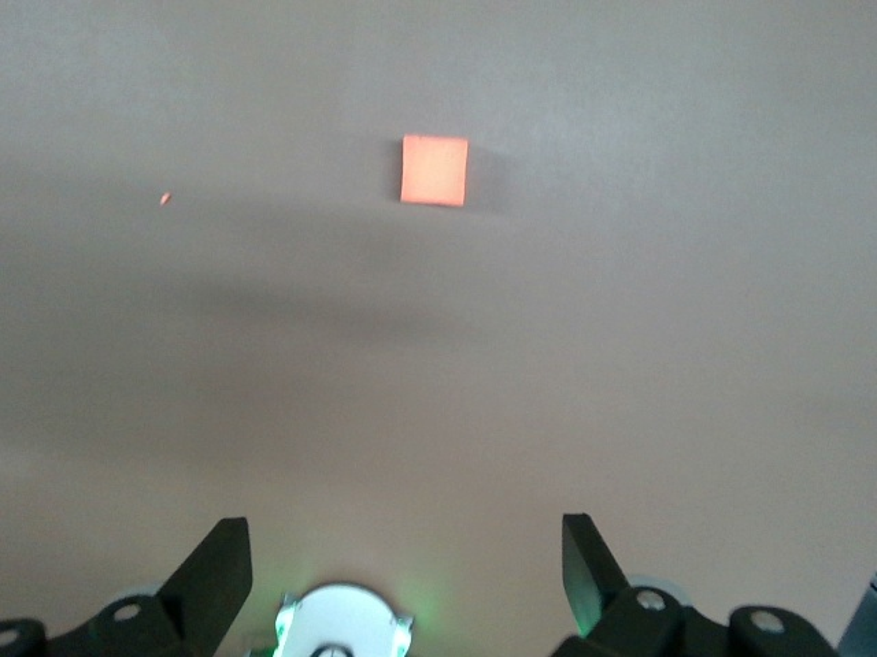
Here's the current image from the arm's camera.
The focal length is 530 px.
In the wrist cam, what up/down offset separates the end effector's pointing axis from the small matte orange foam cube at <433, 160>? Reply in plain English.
Move 18.7 cm up.

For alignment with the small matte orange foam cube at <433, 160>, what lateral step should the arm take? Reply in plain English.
My estimate is 0.6 cm right.

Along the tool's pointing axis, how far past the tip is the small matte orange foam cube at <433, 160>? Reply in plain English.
Estimated 39.6 cm.

